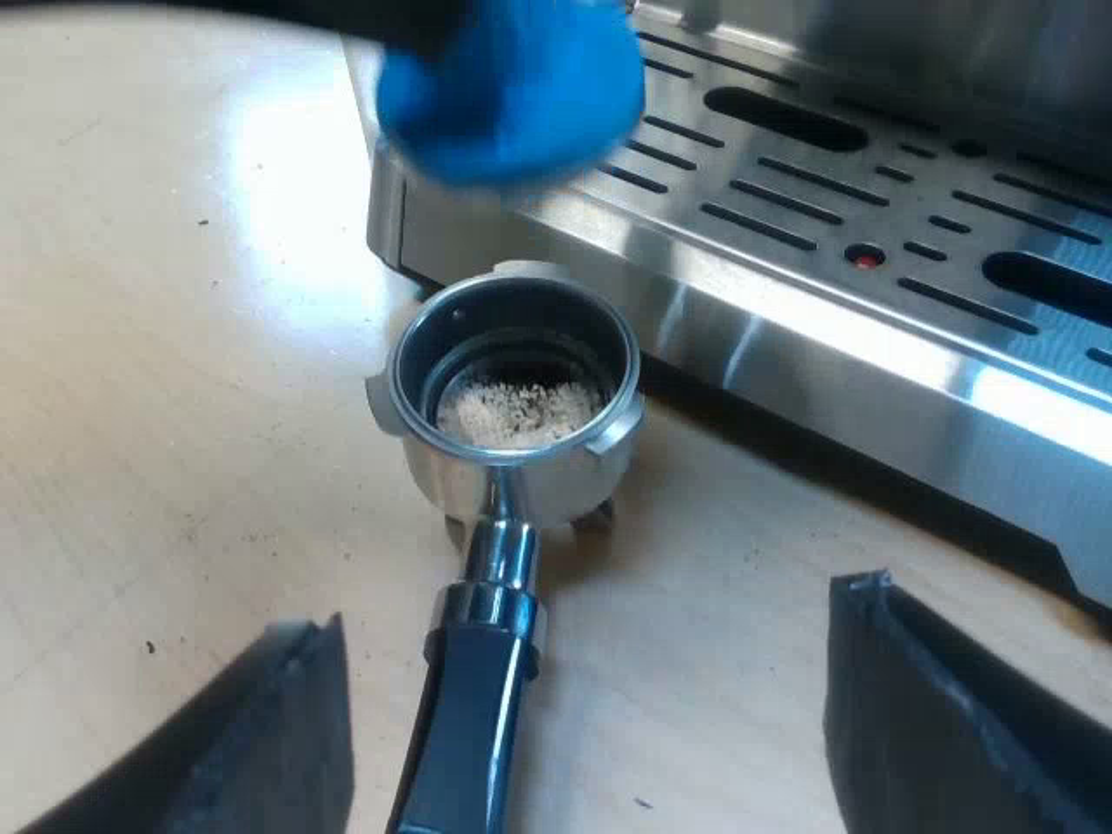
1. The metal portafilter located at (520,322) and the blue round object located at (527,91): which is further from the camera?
The metal portafilter.
